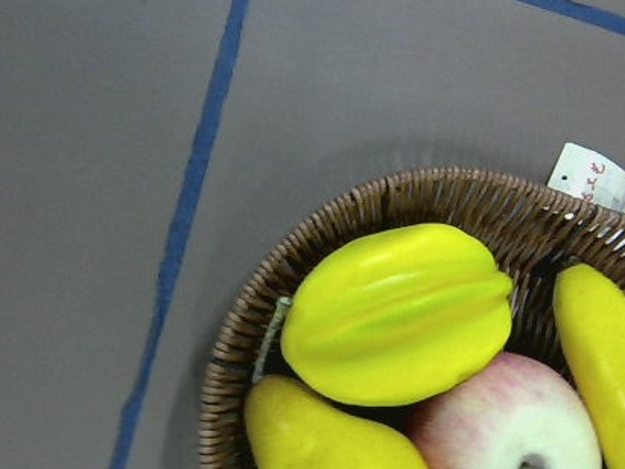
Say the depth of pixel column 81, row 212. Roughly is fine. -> Somewhere near 325 millimeters.
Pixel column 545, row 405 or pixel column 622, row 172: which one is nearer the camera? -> Pixel column 545, row 405 is closest.
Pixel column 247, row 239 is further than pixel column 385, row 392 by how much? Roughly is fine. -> It's 53 millimeters deeper.
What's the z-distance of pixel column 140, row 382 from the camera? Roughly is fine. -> Roughly 330 millimeters from the viewpoint.
